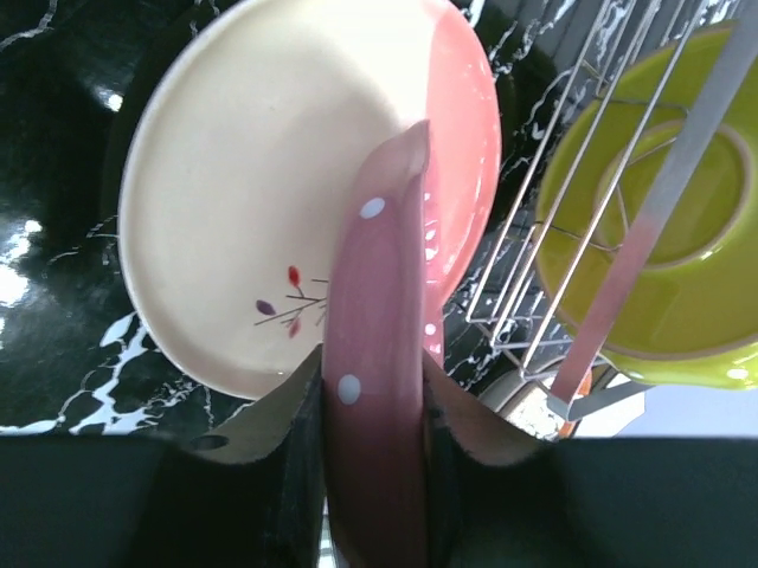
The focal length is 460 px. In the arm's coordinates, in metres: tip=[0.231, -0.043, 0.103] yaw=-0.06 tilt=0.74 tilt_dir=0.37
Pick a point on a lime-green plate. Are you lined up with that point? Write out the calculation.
Lime-green plate: pixel (685, 330)
Where the gripper would land if it went straight down: (253, 247)
Error right in the image: about 0.149 m
Error up in the image: about -0.036 m
Image right, in the arm's axes = (cos(yaw), sin(yaw)) = (cos(-0.06), sin(-0.06)) = (0.998, -0.060)
Image up, in the arm's axes = (-sin(yaw), cos(yaw)) = (0.060, 0.998)
Move = error right * image right + error up * image up = 0.149 * (0.998, -0.060) + (-0.036) * (0.060, 0.998) = (0.147, -0.045) m
Goal = tip + move = (0.231, -0.043) + (0.147, -0.045) = (0.378, -0.088) m
Length of the move = sqrt(0.147^2 + (-0.045)^2) = 0.154 m
Lined up (within 0.02 m)? 0.154 >= 0.02, so no
